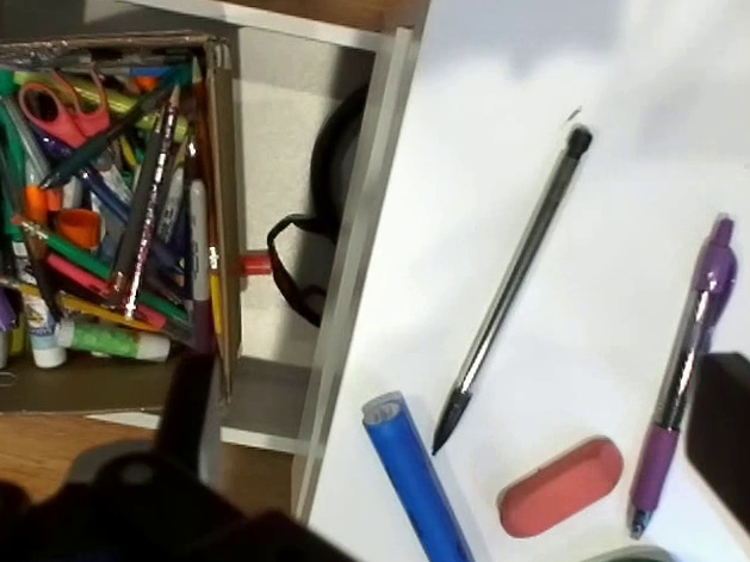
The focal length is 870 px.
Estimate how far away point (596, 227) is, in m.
0.351
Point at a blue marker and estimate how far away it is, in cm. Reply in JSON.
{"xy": [384, 413], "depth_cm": 36.6}
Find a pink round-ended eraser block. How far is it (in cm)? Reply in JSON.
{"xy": [575, 479], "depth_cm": 37.5}
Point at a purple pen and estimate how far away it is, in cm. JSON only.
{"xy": [712, 282], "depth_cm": 34.7}
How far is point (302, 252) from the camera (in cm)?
76.6
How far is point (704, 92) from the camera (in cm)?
33.5
